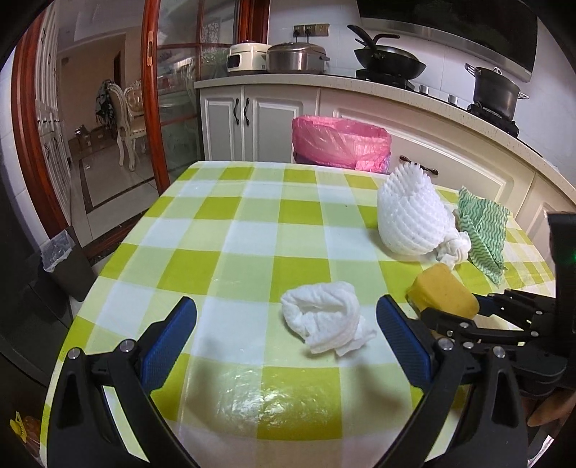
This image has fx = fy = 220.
Give me the range from the camera to the point at x=204, y=115. Roughly 1045 mm.
Is the point at x=400, y=379 nearer the camera than the point at x=424, y=288, or is it the reverse? The point at x=400, y=379.
In this picture, how far from the camera is the point at x=199, y=286? Roughly 194 mm.
How far back from the lens is the point at x=184, y=350? Roughly 143 mm.
Quick one: the point at x=108, y=194 nearer the lens than the point at x=249, y=249? Reply YES or NO. NO.
Estimate, in the real 3D scene, the distance from the point at x=204, y=115 to the point at x=400, y=379. Roughly 1326 mm.
Measure the straight-line distance from the point at x=424, y=288 to the point at x=199, y=286. Roughly 205 mm.
